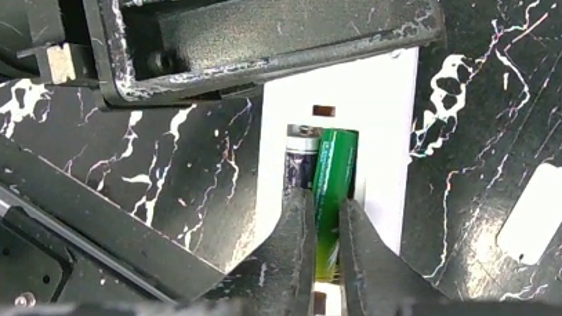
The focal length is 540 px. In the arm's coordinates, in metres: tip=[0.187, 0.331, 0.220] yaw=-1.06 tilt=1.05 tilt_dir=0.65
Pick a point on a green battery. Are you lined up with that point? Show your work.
Green battery: at (336, 173)
Going straight down, the gripper lands at: (334, 215)
Error right in the picture ~ 0.001 m
Error up in the picture ~ 0.012 m
Picture right, in the arm's axes = (cos(yaw), sin(yaw)) = (cos(-1.06), sin(-1.06)) = (0.489, -0.872)
Picture up, in the arm's axes = (-sin(yaw), cos(yaw)) = (0.872, 0.489)
Move = error right * picture right + error up * picture up = 0.001 * (0.489, -0.872) + 0.012 * (0.872, 0.489) = (0.011, 0.005) m
New position = tip + move = (0.187, 0.331) + (0.011, 0.005) = (0.198, 0.336) m
Length of the move = sqrt(0.011**2 + 0.005**2) = 0.012 m
Lined up (within 0.02 m)? 0.012 < 0.02, so yes
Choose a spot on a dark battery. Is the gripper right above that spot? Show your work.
Dark battery: at (300, 156)
Going straight down, the gripper lands at: (334, 215)
Error right in the picture ~ -0.009 m
Error up in the picture ~ 0.017 m
Picture right, in the arm's axes = (cos(yaw), sin(yaw)) = (cos(-1.06), sin(-1.06)) = (0.489, -0.872)
Picture up, in the arm's axes = (-sin(yaw), cos(yaw)) = (0.872, 0.489)
Move = error right * picture right + error up * picture up = -0.009 * (0.489, -0.872) + 0.017 * (0.872, 0.489) = (0.010, 0.016) m
New position = tip + move = (0.187, 0.331) + (0.010, 0.016) = (0.197, 0.347) m
Length of the move = sqrt(0.010**2 + 0.016**2) = 0.019 m
Lined up (within 0.02 m)? 0.019 < 0.02, so yes
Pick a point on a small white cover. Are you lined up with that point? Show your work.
Small white cover: at (539, 214)
Going straight down, the gripper lands at: (334, 215)
Error right in the picture ~ 0.077 m
Error up in the picture ~ 0.006 m
Picture right, in the arm's axes = (cos(yaw), sin(yaw)) = (cos(-1.06), sin(-1.06)) = (0.489, -0.872)
Picture up, in the arm's axes = (-sin(yaw), cos(yaw)) = (0.872, 0.489)
Move = error right * picture right + error up * picture up = 0.077 * (0.489, -0.872) + 0.006 * (0.872, 0.489) = (0.043, -0.064) m
New position = tip + move = (0.187, 0.331) + (0.043, -0.064) = (0.230, 0.267) m
Length of the move = sqrt(0.043**2 + (-0.064)**2) = 0.077 m
Lined up (within 0.02 m)? 0.077 >= 0.02, so no
